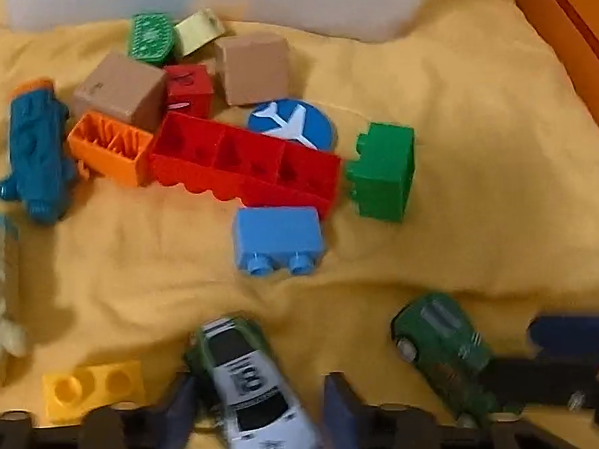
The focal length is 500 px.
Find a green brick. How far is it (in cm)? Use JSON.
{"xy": [384, 170], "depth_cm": 18.7}
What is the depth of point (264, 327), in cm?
17.4
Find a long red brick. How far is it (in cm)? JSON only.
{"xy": [246, 160], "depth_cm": 19.3}
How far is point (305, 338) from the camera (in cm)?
17.6
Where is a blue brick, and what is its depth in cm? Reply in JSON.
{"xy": [276, 237], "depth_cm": 17.9}
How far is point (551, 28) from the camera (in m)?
0.327
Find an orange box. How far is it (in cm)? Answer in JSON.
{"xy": [589, 42], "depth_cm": 28.8}
